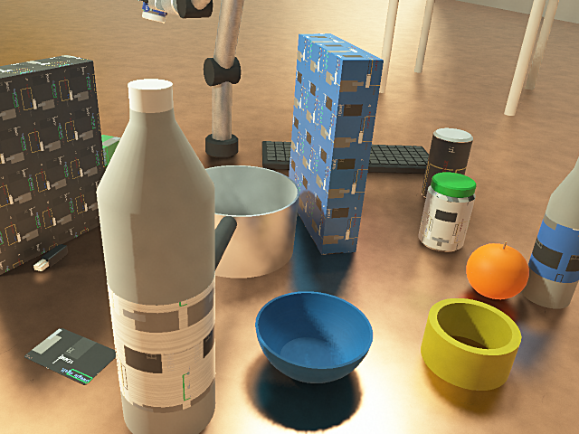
How far away does the jar at (447,212) sit from the point where this was shot?
1) 29.8 in
2) 49.6 in
1) 29.8 in
How far away does the box at (22,155) sit from the point where this was shot?
1) 89.8 in
2) 25.3 in
3) 38.5 in
4) 58.8 in
2) 25.3 in
How far away does the surface at (320,41) sit from the point where this was shot?
1) 29.5 in
2) 46.1 in
3) 18.9 in
1) 29.5 in
How far away does the bottle at (160,268) sit from the point where this was shot?
1) 14.7 in
2) 8.6 in
1) 14.7 in
How far away does the card at (71,355) sit from the point where this was shot?
1) 34.5 in
2) 21.4 in
2) 21.4 in
